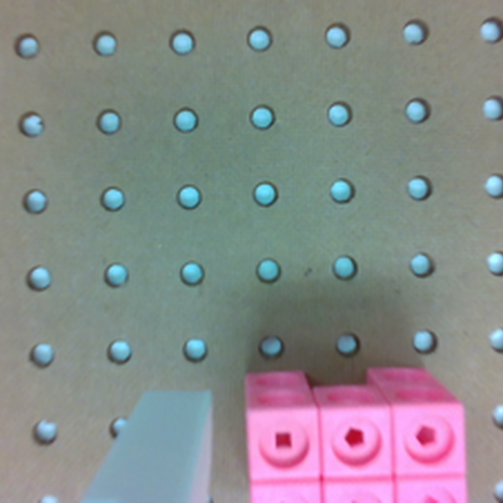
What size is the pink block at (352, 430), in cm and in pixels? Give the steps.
True size: about 2.7 cm
Endpoints: (352, 386), (352, 477)
Size in the image = 477 - 386 = 91 px
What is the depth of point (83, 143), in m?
0.224
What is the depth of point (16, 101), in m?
0.223
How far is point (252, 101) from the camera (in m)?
0.223
